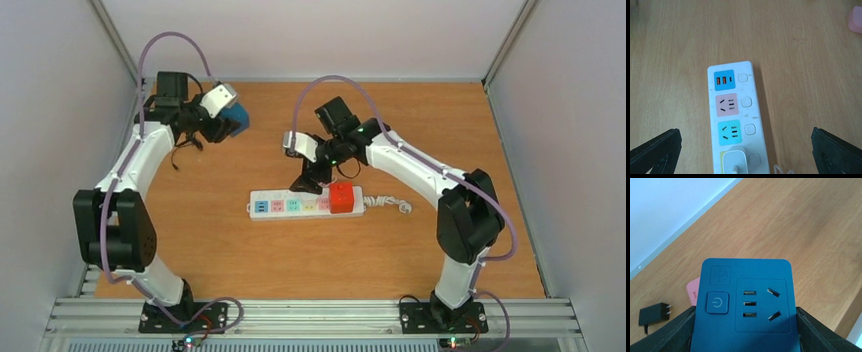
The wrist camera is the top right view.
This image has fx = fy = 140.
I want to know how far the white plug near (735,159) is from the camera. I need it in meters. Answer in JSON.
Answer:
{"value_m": 0.163}
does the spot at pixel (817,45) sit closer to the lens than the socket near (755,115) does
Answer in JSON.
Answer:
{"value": false}
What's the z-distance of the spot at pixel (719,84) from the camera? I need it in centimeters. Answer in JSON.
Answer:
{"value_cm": 23.6}
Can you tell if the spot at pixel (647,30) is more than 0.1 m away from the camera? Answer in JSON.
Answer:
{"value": true}
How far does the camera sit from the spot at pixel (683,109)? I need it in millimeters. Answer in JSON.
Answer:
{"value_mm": 254}
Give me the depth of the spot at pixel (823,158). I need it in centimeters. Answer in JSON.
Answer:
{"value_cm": 8.1}
